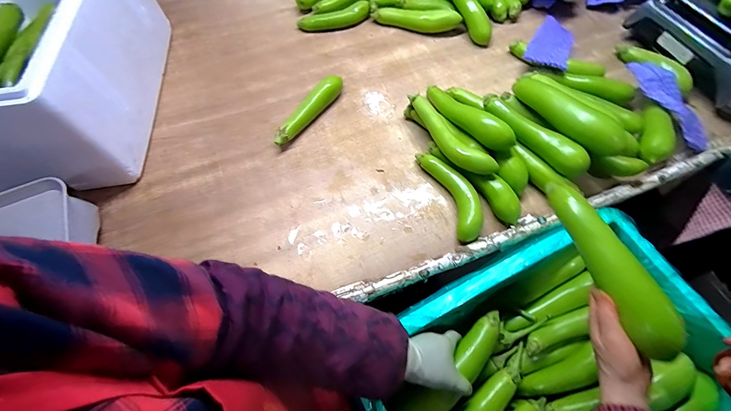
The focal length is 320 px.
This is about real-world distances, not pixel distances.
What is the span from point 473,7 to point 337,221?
66.6cm

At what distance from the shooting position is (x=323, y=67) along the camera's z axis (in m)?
0.80

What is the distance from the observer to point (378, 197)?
637 millimetres

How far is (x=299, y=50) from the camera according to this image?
85.0 centimetres

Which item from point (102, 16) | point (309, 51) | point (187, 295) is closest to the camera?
point (187, 295)

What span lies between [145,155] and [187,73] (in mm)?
284

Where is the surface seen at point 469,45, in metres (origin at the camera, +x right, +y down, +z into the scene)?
(0.271, -0.419, 0.826)

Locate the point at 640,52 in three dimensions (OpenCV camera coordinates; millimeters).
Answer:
(657, -365, 755)

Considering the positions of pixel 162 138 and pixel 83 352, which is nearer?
pixel 83 352

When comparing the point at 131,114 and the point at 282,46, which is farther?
the point at 282,46

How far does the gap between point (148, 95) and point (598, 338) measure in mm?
979

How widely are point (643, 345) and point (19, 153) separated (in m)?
0.98

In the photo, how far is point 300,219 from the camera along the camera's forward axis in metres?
0.62

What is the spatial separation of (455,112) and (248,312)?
537 mm

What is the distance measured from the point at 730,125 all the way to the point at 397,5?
2.653 ft

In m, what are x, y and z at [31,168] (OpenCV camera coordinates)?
(-0.628, -0.069, 0.594)

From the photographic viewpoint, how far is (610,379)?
35.5 cm

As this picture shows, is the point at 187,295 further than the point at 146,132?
No

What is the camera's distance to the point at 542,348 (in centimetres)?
51.0

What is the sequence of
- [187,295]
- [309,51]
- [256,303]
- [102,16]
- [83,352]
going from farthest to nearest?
[309,51] → [102,16] → [256,303] → [187,295] → [83,352]

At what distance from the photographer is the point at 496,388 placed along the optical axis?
49.5 centimetres

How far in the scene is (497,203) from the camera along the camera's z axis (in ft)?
1.93

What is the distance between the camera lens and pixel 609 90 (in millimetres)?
688
